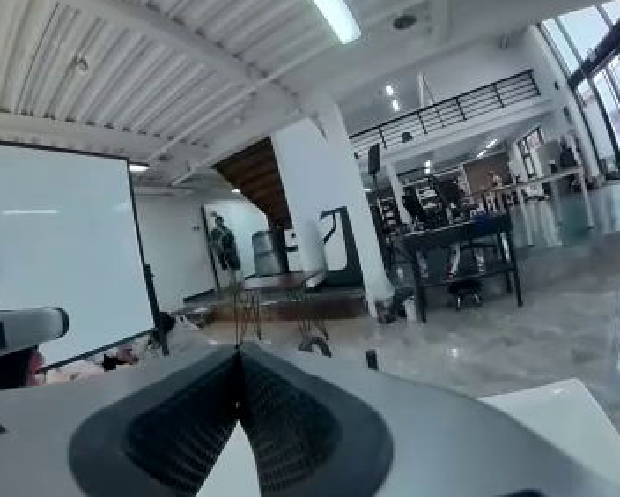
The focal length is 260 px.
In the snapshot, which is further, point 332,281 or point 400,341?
point 332,281

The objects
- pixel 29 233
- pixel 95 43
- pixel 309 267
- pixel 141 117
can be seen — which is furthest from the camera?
pixel 309 267

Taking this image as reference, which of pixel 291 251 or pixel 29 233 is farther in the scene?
pixel 291 251

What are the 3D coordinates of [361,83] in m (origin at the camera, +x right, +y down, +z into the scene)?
(0.696, -1.906, 2.849)

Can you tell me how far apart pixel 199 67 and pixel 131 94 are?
0.777 metres

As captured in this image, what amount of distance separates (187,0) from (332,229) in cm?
308.7

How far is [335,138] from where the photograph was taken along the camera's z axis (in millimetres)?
3142

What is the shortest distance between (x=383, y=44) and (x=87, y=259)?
132.00 inches

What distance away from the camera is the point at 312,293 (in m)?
3.727

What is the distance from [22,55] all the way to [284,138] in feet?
11.070

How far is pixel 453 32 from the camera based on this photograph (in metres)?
2.324

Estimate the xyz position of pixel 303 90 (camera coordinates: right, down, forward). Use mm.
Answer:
(-2, -2013, 3094)

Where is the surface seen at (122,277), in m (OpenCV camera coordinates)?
(-0.832, 0.155, 1.007)

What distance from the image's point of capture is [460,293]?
106.02 inches

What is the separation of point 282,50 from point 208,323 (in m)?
4.104

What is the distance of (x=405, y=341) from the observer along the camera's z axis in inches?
95.91

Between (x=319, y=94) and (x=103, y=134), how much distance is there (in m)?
2.745

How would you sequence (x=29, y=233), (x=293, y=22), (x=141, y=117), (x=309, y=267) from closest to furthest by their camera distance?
(x=29, y=233), (x=293, y=22), (x=141, y=117), (x=309, y=267)

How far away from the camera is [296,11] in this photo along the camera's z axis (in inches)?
67.27

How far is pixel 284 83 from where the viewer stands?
280.1 centimetres

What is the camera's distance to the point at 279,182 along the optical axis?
487.9cm

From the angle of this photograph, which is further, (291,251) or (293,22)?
(291,251)

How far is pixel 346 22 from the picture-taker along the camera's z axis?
1601 millimetres
